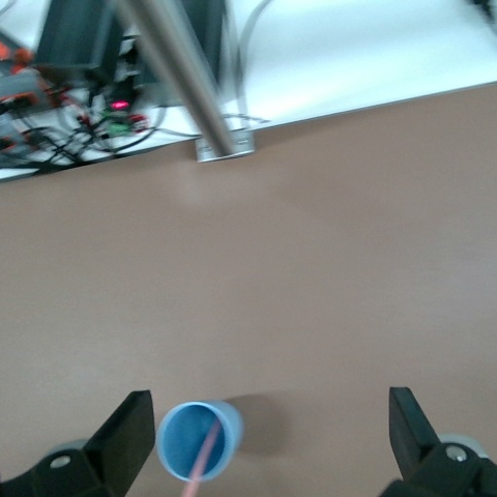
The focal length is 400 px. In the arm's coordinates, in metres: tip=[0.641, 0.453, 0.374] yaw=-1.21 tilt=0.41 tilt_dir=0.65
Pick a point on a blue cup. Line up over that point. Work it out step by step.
Blue cup: pixel (184, 427)
Spot straight below the gripper: (324, 372)
Gap right in the picture: about -0.168 m
Gap up in the picture: about -0.061 m
Picture right, in the arm's axes = (cos(yaw), sin(yaw)) = (cos(-1.21), sin(-1.21)) = (0.353, -0.936)
Picture up, in the arm's axes = (-sin(yaw), cos(yaw)) = (0.936, 0.353)
Move = gap right * picture right + gap up * picture up = -0.168 * (0.353, -0.936) + (-0.061) * (0.936, 0.353) = (-0.116, 0.136) m
New position = tip + move = (0.641, 0.453) + (-0.116, 0.136) = (0.525, 0.589) m
Length of the move = sqrt((-0.116)^2 + 0.136^2) = 0.179 m
Lined up to begin with (within 0.02 m)? 0.179 >= 0.02, so no
